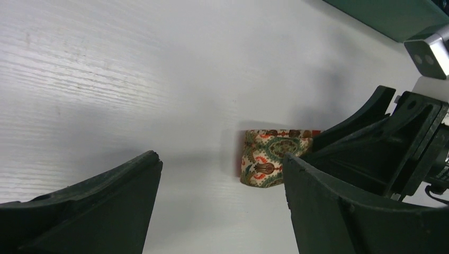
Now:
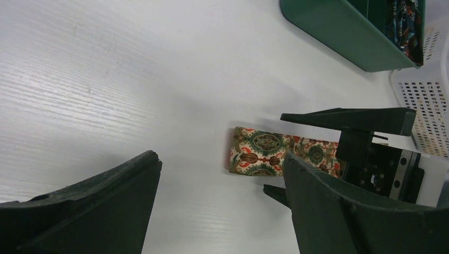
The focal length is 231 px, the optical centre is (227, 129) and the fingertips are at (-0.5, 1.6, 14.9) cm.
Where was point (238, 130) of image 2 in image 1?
[250, 137]
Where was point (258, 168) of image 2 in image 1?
[275, 178]
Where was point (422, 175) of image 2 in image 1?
out of view
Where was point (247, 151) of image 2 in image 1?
[263, 160]
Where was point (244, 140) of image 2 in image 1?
[259, 148]
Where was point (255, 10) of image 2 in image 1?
out of view
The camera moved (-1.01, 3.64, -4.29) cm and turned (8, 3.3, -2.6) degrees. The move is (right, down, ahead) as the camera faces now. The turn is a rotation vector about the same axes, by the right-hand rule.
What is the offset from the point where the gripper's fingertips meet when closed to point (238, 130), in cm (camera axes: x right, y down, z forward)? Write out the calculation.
In image 1: (250, 137)
Lens distortion: small
Without the rotation = (250, 137) rotated by (-8, -3.3, 2.6) degrees = (236, 170)
Disparity in y = 170 − 130 = 40 px
Pixels from centre = 170 − 129 = 41 px
Depth = (focal length × move down − pixels from centre × move ahead) ÷ disparity = (231 × 3.64 − 41 × (-4.29)) ÷ 40 = (840.84 − (-175.89)) ÷ 40 = 1016.73 ÷ 40 = 25.4 cm
Right of the camera = (x − centre x) × depth ÷ focal length = (238 − 227) × 25.4 ÷ 231 = 1.2 cm
Down from the camera = (y − centre y) × depth ÷ focal length = (130 − 129) × 25.4 ÷ 231 = 0.1 cm
From the fingertips = (right, down, depth) − fingertips = (1.2, 0.1, 25.4) − (-0.5, 1.6, 14.9) = (1.7, -1.5, 10.5) cm
Between the fingers? no
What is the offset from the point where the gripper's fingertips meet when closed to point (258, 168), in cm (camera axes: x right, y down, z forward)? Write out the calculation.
In image 1: (275, 178)
Lens distortion: small
Without the rotation = (275, 178) rotated by (-8, -3.3, 2.6) degrees = (260, 214)
Disparity in y = 214 − 168 = 46 px
Pixels from centre = 214 − 129 = 85 px
Depth = (focal length × move down − pixels from centre × move ahead) ÷ disparity = (231 × 3.64 − 85 × (-4.29)) ÷ 46 = (840.84 − (-364.65)) ÷ 46 = 1205.49 ÷ 46 = 26.2 cm
Right of the camera = (x − centre x) × depth ÷ focal length = (258 − 227) × 26.2 ÷ 231 = 3.5 cm
Down from the camera = (y − centre y) × depth ÷ focal length = (168 − 129) × 26.2 ÷ 231 = 4.4 cm
From the fingertips = (right, down, depth) − fingertips = (3.5, 4.4, 26.2) − (-0.5, 1.6, 14.9) = (4.0, 2.8, 11.3) cm
Between the fingers? no
